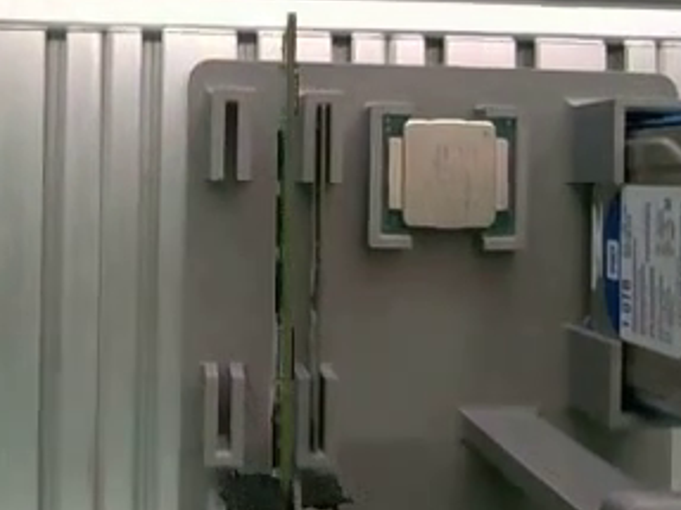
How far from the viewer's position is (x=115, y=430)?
387mm

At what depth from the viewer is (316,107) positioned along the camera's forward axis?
36.2 centimetres

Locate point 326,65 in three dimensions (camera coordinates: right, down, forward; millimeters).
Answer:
(-6, -79, 384)

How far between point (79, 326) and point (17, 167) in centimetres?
7.0

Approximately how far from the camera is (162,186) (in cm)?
38.1

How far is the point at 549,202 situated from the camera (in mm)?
405

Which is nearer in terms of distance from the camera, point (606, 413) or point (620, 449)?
point (606, 413)

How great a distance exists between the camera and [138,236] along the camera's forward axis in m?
0.382

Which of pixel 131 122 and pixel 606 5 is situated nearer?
pixel 131 122

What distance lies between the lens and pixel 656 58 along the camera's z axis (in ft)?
1.362

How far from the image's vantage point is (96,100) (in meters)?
0.375

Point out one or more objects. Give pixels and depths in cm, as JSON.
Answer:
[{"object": "grey parts holder", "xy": [428, 394], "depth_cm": 40.1}, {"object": "processor chip", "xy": [442, 174], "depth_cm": 38.1}, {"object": "ram", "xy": [293, 264], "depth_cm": 37.8}]

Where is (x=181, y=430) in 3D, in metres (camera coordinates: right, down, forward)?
(-0.066, 0.071, 0.387)

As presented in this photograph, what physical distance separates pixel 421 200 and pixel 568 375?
100mm

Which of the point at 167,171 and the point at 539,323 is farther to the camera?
the point at 539,323

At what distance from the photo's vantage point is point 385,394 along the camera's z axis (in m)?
0.397

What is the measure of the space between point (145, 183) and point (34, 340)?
0.079 metres

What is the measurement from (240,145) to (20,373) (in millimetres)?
132
